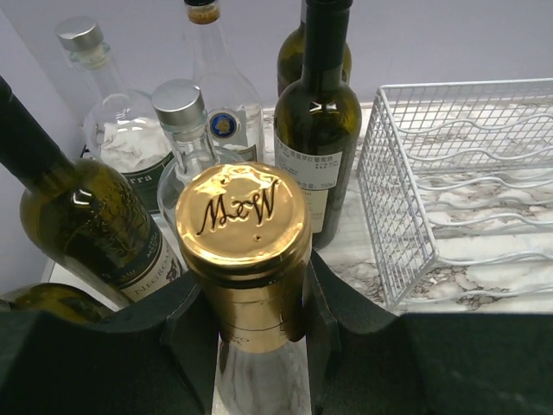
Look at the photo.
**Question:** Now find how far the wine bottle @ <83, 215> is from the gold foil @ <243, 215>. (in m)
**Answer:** 0.173 metres.

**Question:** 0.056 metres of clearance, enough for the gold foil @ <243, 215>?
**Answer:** Yes.

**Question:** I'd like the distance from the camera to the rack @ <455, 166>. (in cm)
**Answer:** 49.1 centimetres.

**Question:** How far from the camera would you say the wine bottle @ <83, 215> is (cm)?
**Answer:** 21.6 centimetres.

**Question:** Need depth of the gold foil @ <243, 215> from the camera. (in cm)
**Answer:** 8.8 centimetres.

